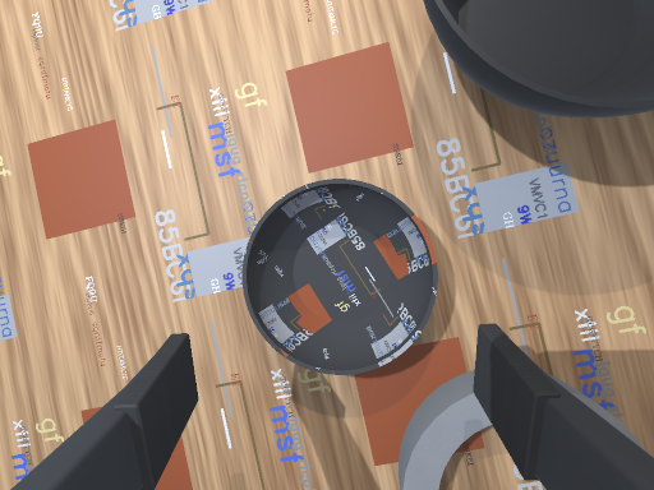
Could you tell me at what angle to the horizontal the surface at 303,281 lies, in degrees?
0
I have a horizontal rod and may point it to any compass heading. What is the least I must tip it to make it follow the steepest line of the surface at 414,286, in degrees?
54
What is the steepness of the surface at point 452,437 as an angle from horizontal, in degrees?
0
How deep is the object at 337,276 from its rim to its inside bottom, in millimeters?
26
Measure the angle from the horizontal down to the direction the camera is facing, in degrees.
84
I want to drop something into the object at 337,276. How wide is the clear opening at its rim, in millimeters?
82
